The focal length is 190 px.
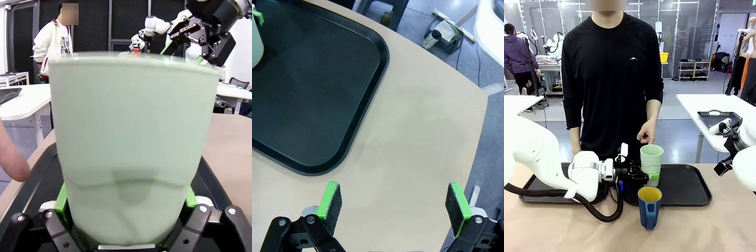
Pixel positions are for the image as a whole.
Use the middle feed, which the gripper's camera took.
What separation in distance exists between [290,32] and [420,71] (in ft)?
0.83

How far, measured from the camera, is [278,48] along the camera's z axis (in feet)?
0.90

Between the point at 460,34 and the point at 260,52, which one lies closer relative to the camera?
the point at 260,52

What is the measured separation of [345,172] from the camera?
0.28m

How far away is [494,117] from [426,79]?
1.48 metres

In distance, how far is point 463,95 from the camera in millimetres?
362

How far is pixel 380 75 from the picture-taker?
305 millimetres

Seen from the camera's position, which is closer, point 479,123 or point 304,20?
point 304,20

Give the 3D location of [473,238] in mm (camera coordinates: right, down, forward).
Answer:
(46, 56, 73)

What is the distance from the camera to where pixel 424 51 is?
35.0 centimetres

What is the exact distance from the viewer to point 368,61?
31.3cm

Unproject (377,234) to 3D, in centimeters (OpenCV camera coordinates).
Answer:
(-0.5, 18.0, 28.0)

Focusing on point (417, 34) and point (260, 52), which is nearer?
point (260, 52)

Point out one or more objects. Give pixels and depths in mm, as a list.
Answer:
- tray (305, 94): 279 mm

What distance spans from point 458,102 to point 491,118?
1388mm

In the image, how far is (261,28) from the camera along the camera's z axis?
0.887 feet

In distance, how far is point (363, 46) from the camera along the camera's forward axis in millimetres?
315

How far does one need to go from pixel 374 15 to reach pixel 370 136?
1332mm
